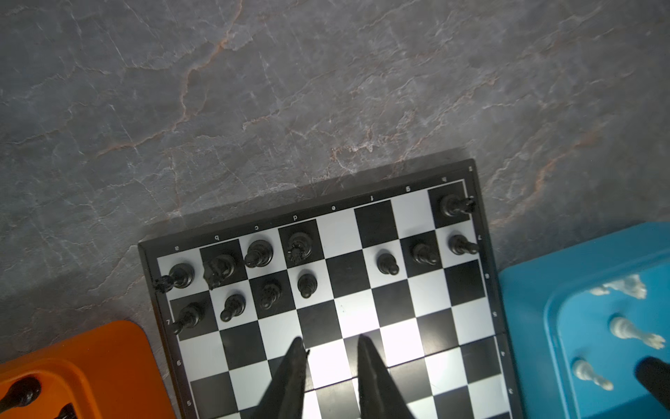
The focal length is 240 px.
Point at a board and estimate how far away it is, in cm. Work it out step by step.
Position in the image: (429, 313)
Opposite edges: (166, 354), (498, 288)
Apparent size = √((498 - 166)² + (354 - 288)²) = 338 px
True size ≈ 27.7 cm
Distance from the camera = focal length × true size / apparent size = 240 × 27.7 / 338 = 19.7 cm
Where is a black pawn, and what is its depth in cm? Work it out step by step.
Position in the image: (461, 246)
Opposite edges: (447, 244), (477, 244)
Apparent size = 477 - 447 = 30 px
True size ≈ 2.2 cm
Distance from the camera = focal length × true size / apparent size = 240 × 2.2 / 30 = 17.6 cm
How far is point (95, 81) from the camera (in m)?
0.194
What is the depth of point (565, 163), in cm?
21.9
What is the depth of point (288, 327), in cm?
19.0
